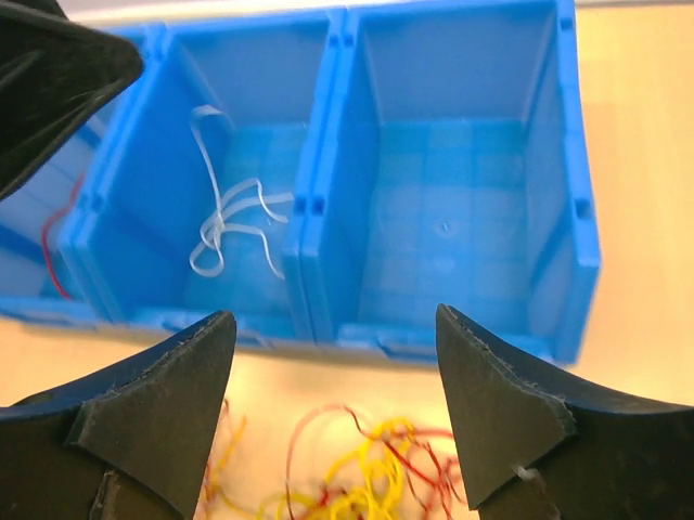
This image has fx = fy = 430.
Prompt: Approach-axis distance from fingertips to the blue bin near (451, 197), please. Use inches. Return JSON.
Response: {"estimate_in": 7.3}

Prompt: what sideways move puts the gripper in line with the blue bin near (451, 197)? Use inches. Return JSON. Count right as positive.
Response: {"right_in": 3.5}

